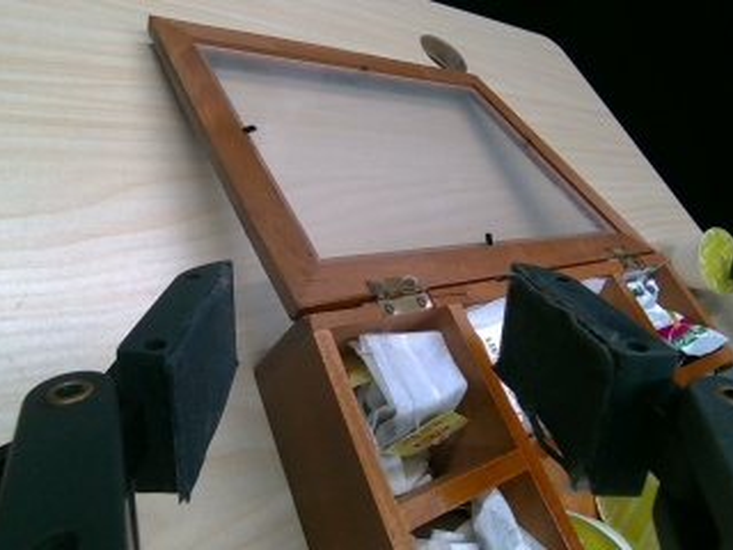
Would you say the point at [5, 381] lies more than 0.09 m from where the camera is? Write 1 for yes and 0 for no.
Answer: 1
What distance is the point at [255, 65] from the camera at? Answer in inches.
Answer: 10.7 in
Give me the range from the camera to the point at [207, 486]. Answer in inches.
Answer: 6.4 in
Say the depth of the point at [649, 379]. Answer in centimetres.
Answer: 7.2 cm
